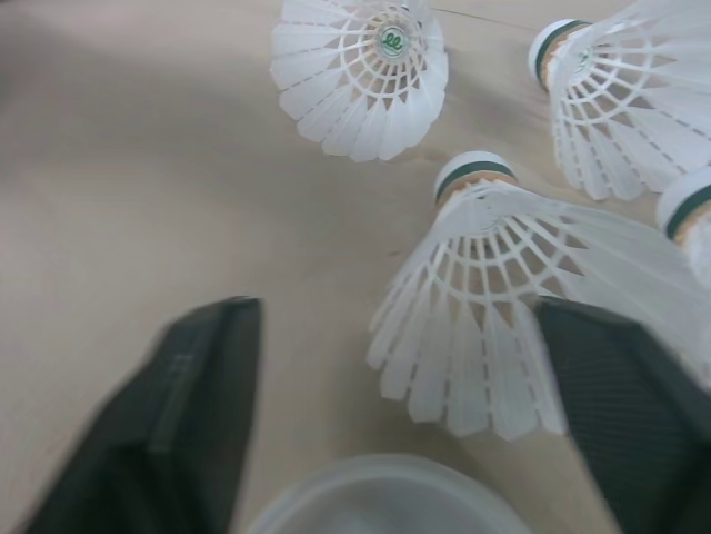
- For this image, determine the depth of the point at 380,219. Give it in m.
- 0.140 meters.
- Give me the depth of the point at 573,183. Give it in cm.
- 14.2 centimeters.
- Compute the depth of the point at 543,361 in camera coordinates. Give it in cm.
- 9.9 centimeters.
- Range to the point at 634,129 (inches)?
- 5.4 inches.
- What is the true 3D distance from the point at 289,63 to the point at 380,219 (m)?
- 0.083 meters.
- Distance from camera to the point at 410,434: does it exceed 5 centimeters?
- Yep.
